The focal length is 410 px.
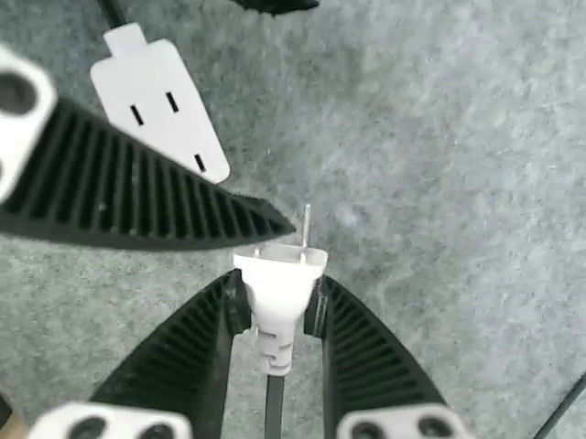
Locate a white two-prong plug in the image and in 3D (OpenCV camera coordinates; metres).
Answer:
[279,265], at (-0.006, 0.012, 0.111)

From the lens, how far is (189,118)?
0.453 ft

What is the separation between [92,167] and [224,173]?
0.277ft

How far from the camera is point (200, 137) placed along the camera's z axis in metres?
0.141

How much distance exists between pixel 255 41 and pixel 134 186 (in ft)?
0.342

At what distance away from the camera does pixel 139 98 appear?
13.3 centimetres

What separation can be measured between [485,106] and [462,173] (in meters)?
0.030

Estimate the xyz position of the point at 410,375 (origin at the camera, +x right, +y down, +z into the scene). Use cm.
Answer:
(2.3, 3.2, 8.6)

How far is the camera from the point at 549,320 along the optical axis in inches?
8.95

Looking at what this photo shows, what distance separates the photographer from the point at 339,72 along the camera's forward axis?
164mm

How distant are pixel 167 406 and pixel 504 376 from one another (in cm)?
21.5

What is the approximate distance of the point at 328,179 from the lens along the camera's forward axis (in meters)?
0.175

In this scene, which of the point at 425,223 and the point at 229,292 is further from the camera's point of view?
the point at 425,223

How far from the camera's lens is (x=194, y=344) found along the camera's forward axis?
9.3cm

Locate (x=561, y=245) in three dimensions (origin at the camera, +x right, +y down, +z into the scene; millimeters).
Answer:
(135, 13, 214)

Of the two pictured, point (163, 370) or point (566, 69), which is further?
point (566, 69)

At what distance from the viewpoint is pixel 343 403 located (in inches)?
3.15

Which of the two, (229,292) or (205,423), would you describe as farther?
(229,292)
